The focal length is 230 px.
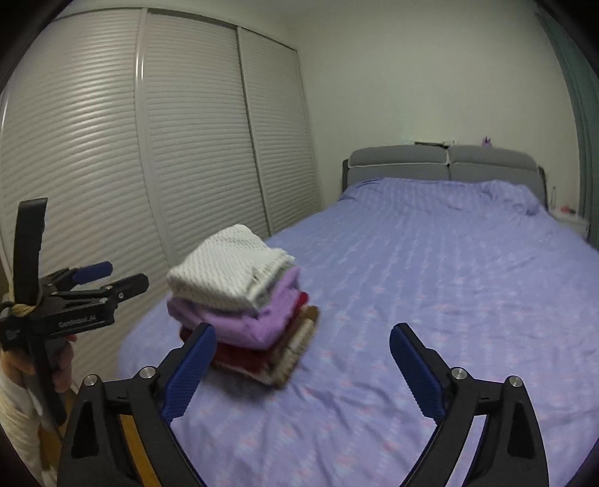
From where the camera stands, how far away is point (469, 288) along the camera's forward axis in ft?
1.377

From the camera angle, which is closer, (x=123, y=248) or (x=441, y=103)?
(x=123, y=248)

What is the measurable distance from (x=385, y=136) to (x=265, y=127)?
1069mm

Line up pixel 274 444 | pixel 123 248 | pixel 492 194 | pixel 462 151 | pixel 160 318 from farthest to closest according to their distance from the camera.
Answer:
1. pixel 462 151
2. pixel 492 194
3. pixel 123 248
4. pixel 160 318
5. pixel 274 444

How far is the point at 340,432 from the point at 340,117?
2.374 meters

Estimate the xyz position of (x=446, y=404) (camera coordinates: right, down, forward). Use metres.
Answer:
(0.053, 0.054, 0.061)

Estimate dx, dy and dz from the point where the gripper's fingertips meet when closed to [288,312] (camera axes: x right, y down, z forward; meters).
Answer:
(-0.019, 0.034, 0.167)

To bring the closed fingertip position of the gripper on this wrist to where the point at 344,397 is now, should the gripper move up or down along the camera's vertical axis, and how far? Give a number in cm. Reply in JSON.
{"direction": "down", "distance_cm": 16.5}

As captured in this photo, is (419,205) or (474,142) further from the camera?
(474,142)

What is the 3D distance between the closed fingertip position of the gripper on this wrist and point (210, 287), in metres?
0.166

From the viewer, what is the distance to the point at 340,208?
1.340 m

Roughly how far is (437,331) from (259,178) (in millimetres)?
1641

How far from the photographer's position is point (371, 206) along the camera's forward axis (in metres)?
1.265

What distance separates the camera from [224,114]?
1.312 m

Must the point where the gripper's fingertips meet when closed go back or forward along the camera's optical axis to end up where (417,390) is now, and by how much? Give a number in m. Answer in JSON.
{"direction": "back", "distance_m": 0.046}

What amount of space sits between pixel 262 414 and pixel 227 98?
5.816ft

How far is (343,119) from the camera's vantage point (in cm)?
194.6

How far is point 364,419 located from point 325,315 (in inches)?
9.22

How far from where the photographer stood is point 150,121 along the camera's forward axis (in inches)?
35.57

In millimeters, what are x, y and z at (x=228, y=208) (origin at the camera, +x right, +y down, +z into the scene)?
(-501, -339, 1492)

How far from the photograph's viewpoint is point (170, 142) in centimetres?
104.9

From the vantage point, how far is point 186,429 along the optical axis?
258 mm

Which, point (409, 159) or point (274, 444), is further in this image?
point (409, 159)

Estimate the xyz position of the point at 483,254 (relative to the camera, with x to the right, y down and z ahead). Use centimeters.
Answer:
(54.3, -1.3, 53.8)

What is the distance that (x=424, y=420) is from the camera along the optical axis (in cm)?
22.0

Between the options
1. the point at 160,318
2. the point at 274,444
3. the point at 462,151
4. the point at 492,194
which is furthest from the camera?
the point at 462,151

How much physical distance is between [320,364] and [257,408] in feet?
0.417
